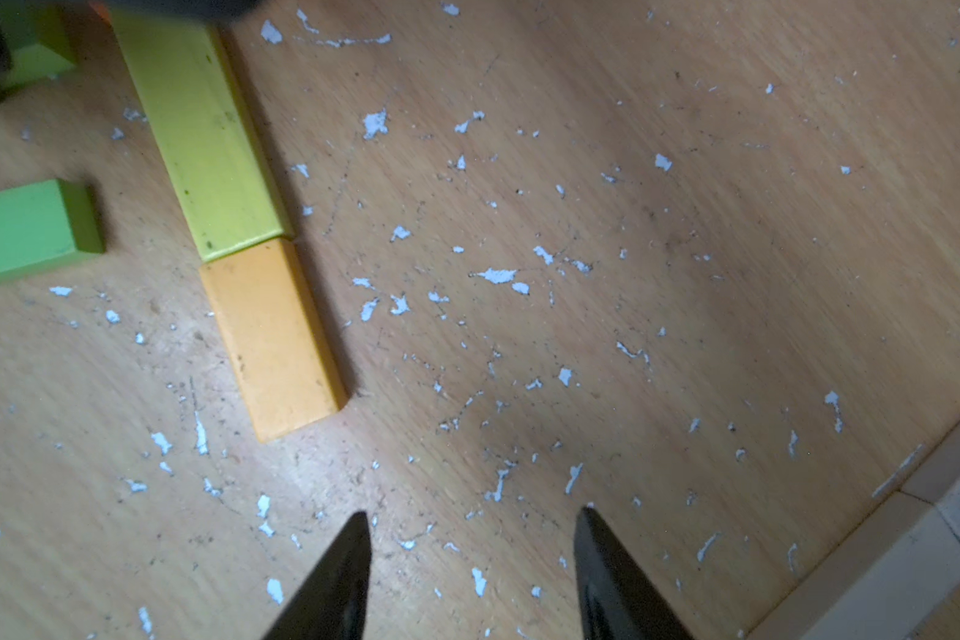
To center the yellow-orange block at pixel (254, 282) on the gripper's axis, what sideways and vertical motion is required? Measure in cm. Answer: Left by 7cm; up by 3cm.
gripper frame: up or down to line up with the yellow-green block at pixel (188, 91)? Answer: Up.
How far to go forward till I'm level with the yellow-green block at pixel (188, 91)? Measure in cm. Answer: 9cm.
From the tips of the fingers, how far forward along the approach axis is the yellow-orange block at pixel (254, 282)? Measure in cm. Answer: 6cm.
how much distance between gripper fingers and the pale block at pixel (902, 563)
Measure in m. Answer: 0.19m.
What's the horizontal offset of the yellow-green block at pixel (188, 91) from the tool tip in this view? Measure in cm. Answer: Left by 9cm.
